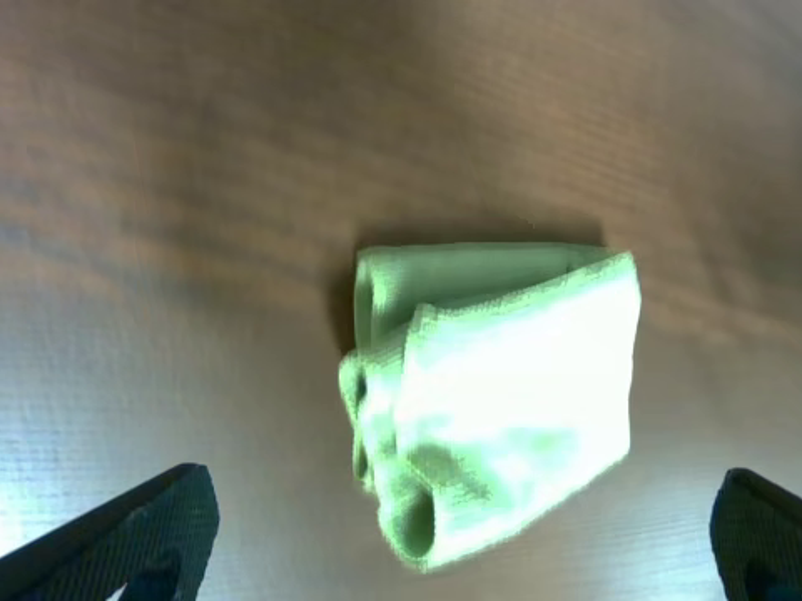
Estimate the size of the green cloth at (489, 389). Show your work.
Actual span ~ 13.4 cm
Opposite edges: (489, 244), (489, 545)
Apparent span = 545 - 244 = 301 px
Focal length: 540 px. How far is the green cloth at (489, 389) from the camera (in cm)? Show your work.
Depth = focal length * actual span / apparent span = 540 * 13.4 / 301 = 24.0 cm
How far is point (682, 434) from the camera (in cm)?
36.2
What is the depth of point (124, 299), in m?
0.196
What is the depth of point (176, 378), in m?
0.206
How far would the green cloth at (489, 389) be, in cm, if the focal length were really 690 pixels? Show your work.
Depth = focal length * actual span / apparent span = 690 * 13.4 / 301 = 30.7 cm
